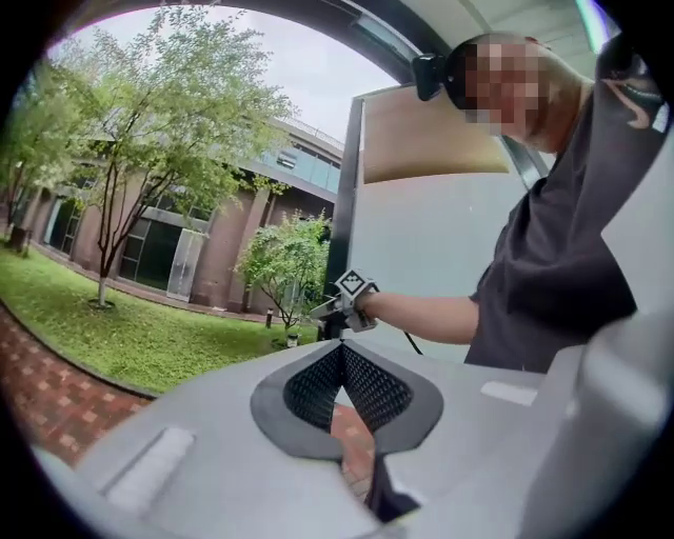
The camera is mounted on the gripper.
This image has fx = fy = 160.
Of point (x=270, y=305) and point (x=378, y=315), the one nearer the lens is point (x=378, y=315).
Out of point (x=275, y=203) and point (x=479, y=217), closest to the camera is point (x=479, y=217).
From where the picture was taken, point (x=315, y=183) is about 5.79 meters away.
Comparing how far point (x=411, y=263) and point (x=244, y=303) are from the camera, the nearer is point (x=411, y=263).
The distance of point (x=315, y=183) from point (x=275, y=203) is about 1.74 meters.
